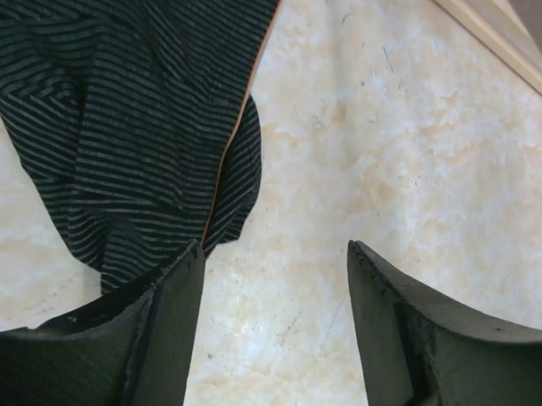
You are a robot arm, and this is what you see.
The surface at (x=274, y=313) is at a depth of thirty-one centimetres.
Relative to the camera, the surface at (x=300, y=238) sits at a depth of thirty-two centimetres.
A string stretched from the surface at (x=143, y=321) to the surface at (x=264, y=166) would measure twenty-three centimetres.
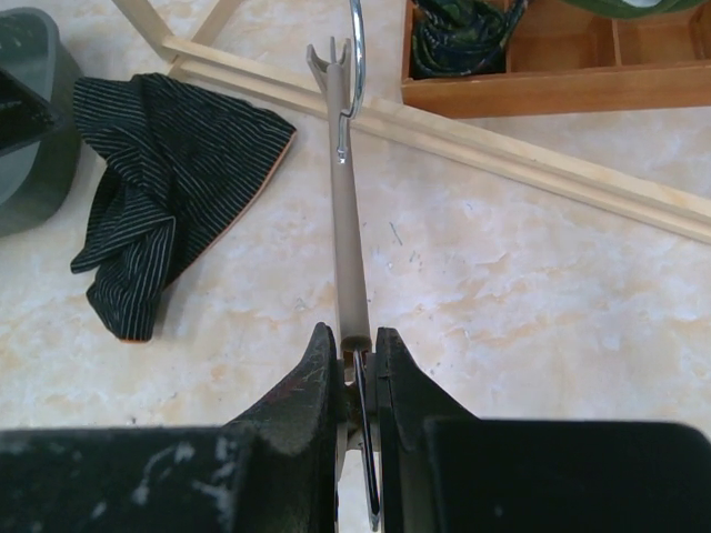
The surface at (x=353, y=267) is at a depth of seventeen centimetres.
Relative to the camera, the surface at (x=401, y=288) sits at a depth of thirty-nine centimetres.
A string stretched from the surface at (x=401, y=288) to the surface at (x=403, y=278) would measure one centimetre.
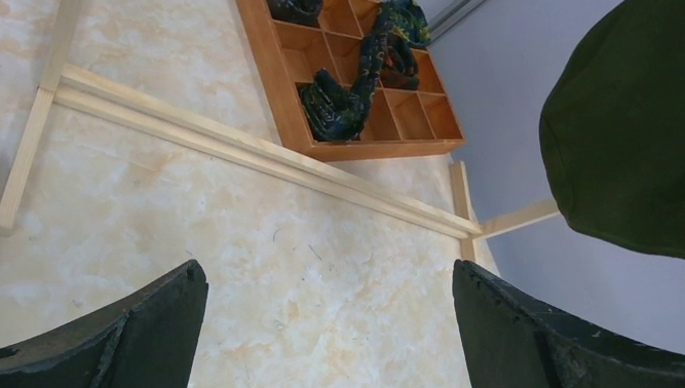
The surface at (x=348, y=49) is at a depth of sixty-five centimetres.
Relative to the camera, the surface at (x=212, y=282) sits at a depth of forty-two centimetres.
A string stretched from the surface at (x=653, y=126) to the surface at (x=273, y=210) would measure thirty-eight centimetres.
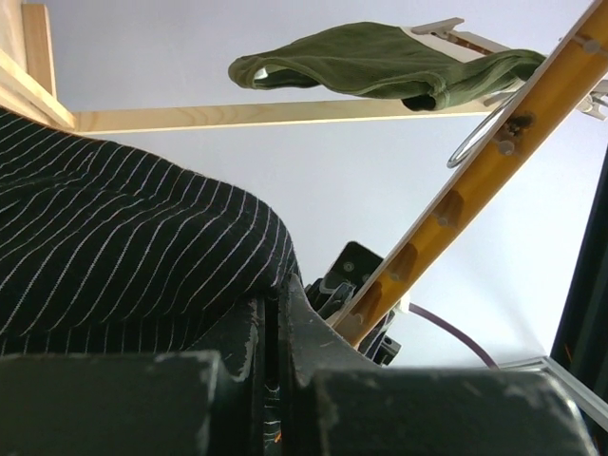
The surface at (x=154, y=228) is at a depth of eleven centimetres.
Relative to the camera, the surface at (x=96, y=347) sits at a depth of eleven centimetres.
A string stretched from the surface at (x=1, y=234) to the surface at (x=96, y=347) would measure four centimetres.
